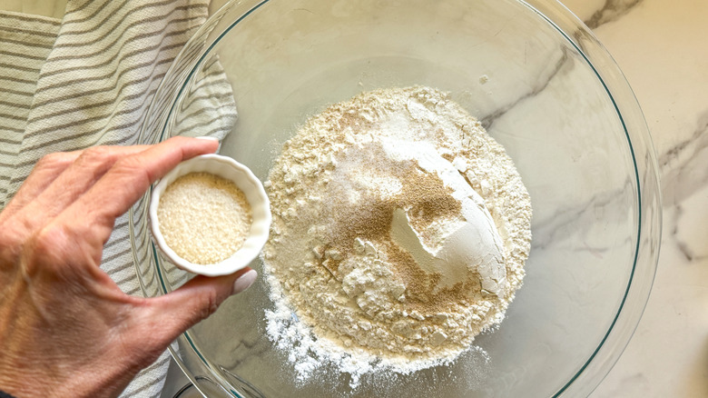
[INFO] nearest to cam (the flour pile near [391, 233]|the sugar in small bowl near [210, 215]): sugar in small bowl
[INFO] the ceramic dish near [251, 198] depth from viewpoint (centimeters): 37.3
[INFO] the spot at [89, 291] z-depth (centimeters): 33.3
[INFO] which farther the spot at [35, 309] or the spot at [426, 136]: spot at [426, 136]
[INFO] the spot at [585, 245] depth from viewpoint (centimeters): 46.3
